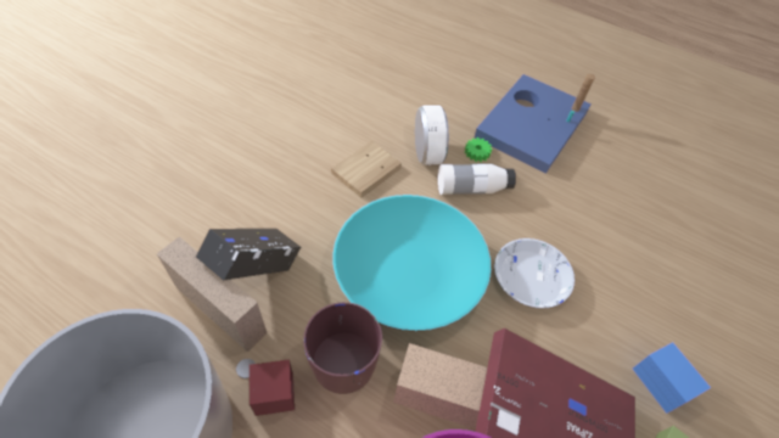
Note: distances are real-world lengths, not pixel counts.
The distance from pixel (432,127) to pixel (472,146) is 0.104 m.
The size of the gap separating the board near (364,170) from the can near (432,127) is 0.027 m.
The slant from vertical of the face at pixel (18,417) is 1 degree.
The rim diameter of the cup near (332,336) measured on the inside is 0.077 m.
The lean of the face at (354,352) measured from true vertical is 90 degrees.
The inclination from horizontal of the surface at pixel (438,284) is 2 degrees.
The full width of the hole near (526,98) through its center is 0.043 m.
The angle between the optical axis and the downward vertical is 36 degrees.
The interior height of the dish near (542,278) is 0.015 m.
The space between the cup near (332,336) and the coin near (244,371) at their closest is 0.062 m.
